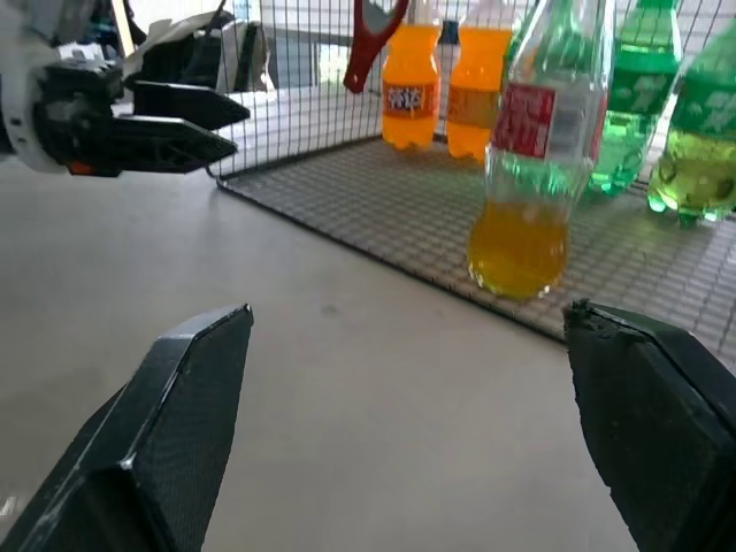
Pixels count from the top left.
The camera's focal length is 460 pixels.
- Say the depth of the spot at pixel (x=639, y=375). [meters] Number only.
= 0.071
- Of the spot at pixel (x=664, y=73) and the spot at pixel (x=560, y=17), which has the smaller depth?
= spot at pixel (x=560, y=17)
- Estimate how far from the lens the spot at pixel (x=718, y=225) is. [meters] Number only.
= 0.340
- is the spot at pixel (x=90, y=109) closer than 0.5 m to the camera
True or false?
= True.
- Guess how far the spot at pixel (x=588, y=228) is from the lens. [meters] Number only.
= 0.334
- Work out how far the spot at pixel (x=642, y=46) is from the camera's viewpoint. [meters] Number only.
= 0.323
